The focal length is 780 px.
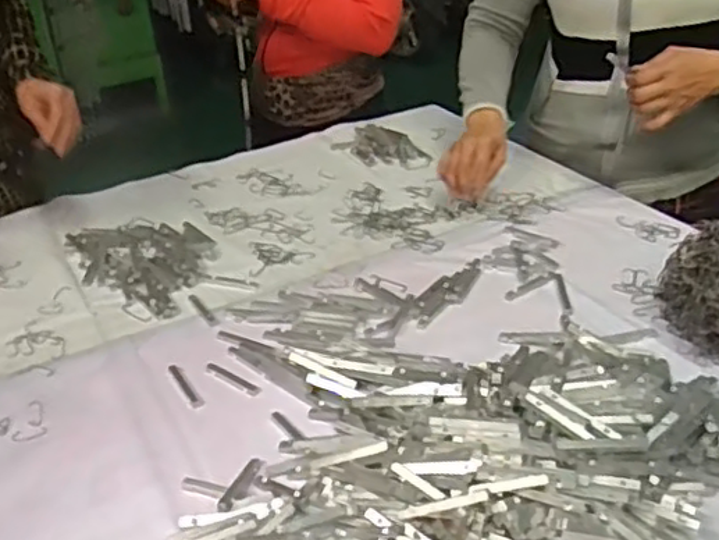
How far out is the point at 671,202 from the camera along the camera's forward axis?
127.4 cm

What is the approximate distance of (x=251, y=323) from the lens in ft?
3.077

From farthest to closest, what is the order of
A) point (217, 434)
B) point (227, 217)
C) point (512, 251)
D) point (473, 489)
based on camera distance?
point (227, 217), point (512, 251), point (217, 434), point (473, 489)

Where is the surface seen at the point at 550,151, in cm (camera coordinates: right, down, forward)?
(32.0, -19.9, 133.4)

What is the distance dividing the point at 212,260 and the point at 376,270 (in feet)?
0.762

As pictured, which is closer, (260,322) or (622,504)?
(622,504)

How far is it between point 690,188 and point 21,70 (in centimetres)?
105.3

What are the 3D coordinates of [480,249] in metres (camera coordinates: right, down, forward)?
(0.162, -0.027, 1.056)

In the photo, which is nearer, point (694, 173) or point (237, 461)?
point (237, 461)

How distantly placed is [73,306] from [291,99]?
2.383 feet

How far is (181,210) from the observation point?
4.052 feet

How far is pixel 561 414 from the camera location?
0.661 meters

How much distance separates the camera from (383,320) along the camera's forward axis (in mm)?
918

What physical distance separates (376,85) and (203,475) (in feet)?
3.365

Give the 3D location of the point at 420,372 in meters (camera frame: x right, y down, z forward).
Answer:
(0.062, 0.103, 0.789)

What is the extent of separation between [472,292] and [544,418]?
0.307m

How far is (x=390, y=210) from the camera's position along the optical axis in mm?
1191

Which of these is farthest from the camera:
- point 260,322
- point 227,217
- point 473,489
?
point 227,217

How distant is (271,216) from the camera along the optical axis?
1.203 metres

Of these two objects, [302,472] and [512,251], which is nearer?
[302,472]

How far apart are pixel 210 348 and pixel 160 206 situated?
429 millimetres

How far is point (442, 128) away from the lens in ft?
4.814

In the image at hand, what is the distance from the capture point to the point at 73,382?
2.835ft
